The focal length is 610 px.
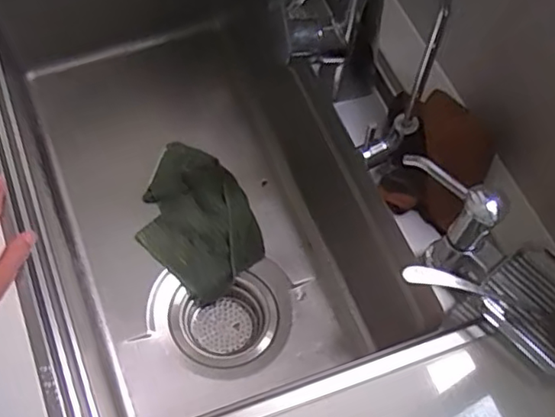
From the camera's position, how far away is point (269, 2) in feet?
3.106

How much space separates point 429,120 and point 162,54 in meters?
0.473

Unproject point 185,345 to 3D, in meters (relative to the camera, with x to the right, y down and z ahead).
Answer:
(-0.121, 0.179, 0.777)

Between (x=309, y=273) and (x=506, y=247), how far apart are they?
299 millimetres

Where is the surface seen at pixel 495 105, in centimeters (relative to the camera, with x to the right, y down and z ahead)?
(22.3, -10.2, 67.0)

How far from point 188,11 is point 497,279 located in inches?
23.77

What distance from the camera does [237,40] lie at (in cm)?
98.8

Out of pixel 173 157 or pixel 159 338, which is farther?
pixel 173 157

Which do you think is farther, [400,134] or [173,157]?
[173,157]

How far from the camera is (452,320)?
0.601 m

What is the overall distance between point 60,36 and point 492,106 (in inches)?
23.68

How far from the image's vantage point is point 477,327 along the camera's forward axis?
59.2 centimetres

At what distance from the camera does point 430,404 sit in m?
0.536

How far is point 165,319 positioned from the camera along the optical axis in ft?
2.562

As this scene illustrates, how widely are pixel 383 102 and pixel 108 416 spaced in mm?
473

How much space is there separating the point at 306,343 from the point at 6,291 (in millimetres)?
383

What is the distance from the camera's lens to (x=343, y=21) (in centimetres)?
68.0

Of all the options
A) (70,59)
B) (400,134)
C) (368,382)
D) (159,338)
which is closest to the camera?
(368,382)

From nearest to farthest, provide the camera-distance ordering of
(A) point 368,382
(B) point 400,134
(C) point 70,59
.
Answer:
(A) point 368,382 < (B) point 400,134 < (C) point 70,59

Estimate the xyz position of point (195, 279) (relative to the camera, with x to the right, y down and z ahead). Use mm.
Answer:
(-112, 98, 825)

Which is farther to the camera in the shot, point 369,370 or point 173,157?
point 173,157

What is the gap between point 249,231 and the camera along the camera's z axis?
2.746ft

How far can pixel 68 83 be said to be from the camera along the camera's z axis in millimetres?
943
